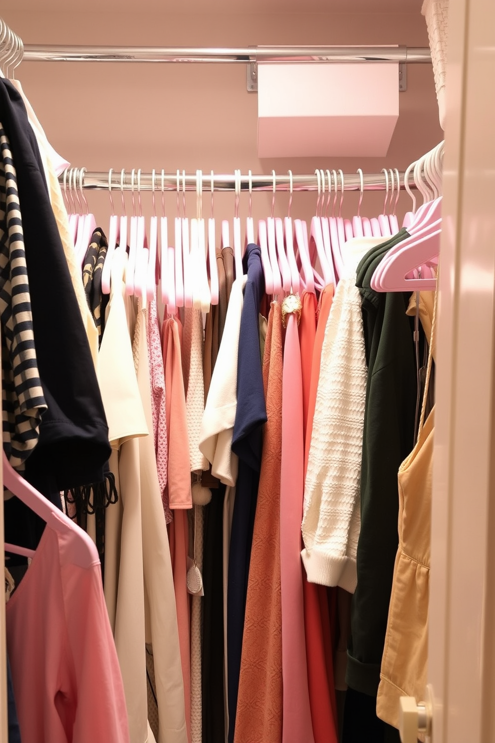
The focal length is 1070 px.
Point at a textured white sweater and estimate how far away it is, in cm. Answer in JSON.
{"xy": [337, 437], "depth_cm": 173.1}
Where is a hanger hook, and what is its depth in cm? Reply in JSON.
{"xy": [407, 185], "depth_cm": 189.8}
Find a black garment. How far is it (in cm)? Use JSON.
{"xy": [379, 470], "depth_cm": 165.3}
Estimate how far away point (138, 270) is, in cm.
189.6
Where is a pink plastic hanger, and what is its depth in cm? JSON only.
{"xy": [186, 249], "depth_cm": 199.6}
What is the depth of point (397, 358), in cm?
167.7
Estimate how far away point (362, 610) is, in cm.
164.8
